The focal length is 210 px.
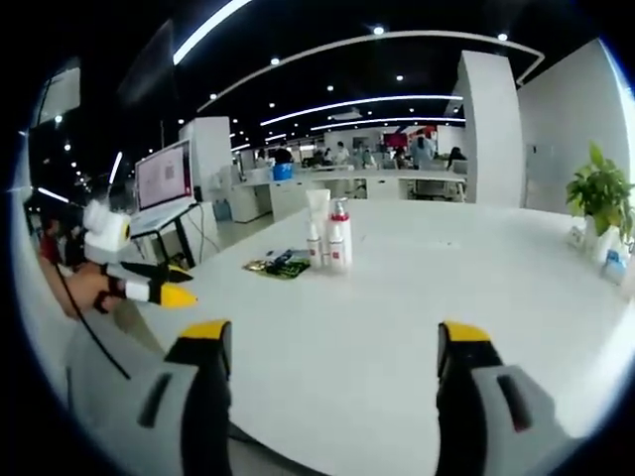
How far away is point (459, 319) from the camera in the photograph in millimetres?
181
